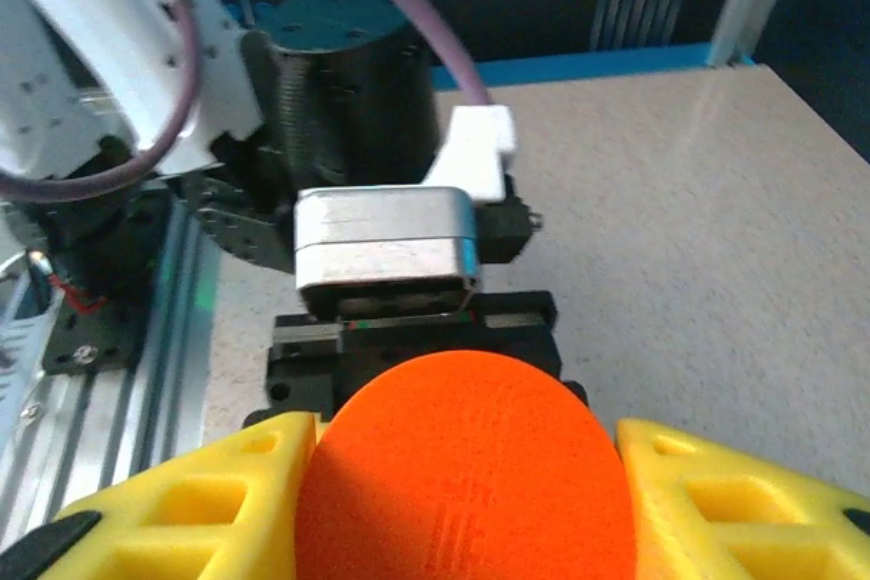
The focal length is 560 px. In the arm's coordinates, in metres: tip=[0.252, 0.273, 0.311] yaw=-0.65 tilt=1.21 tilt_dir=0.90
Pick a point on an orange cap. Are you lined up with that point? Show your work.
Orange cap: at (465, 466)
Where the gripper would land if lowered vertically: (468, 450)
Gap right in the image ≈ -0.001 m
Gap up in the image ≈ -0.010 m
Image right, in the arm's axes = (cos(yaw), sin(yaw)) = (cos(-0.65), sin(-0.65)) = (0.796, -0.605)
Image up, in the arm's axes = (-sin(yaw), cos(yaw)) = (0.605, 0.796)
Move = gap right × image right + gap up × image up = -0.001 × (0.796, -0.605) + (-0.010) × (0.605, 0.796) = (-0.007, -0.007) m
Target = tip + move = (0.252, 0.273) + (-0.007, -0.007) = (0.245, 0.266) m
Distance to move = √((-0.007)² + (-0.007)²) = 0.010 m
Lined up (within 0.02 m)? 0.010 < 0.02, so yes
